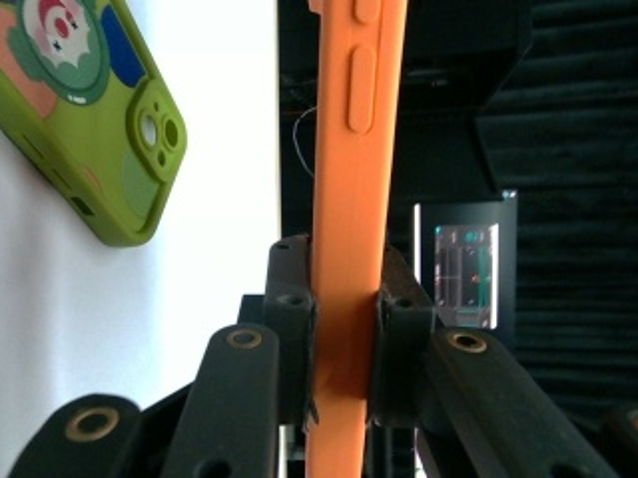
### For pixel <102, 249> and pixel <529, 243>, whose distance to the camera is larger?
pixel <529, 243>

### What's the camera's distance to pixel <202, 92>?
about 25.9 centimetres

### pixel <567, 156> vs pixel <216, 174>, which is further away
pixel <567, 156>

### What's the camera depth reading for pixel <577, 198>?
about 149.6 centimetres

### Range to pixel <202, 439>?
about 4.8 centimetres

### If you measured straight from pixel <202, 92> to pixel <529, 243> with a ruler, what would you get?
about 148.3 centimetres

